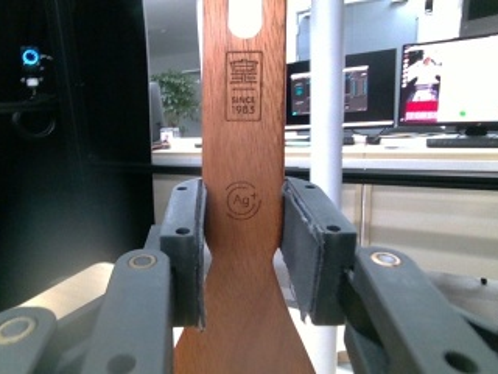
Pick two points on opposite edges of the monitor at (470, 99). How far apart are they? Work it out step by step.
True size ≈ 40.2 cm
Edges: (470, 38), (470, 133)
Apparent size = 133 − 38 = 95 px
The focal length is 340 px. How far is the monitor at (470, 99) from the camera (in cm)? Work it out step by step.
Distance from the camera = focal length × true size ÷ apparent size = 340 × 40.2 ÷ 95 = 143.9 cm
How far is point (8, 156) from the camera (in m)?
1.37
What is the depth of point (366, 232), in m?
1.44
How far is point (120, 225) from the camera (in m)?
1.56
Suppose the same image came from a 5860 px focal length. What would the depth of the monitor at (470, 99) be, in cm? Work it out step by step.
Distance from the camera = focal length × true size ÷ apparent size = 5860 × 40.2 ÷ 95 = 2479.7 cm
